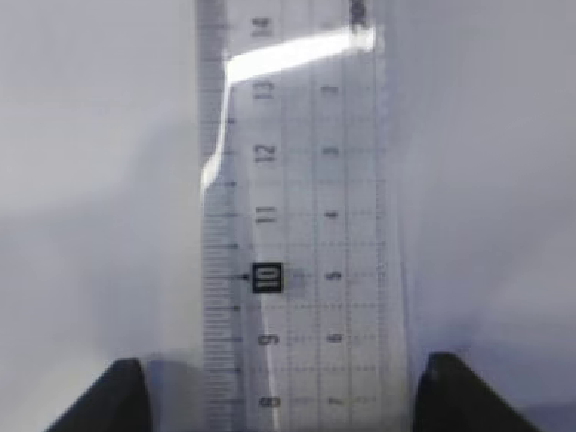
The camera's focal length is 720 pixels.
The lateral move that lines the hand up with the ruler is 4 mm right.
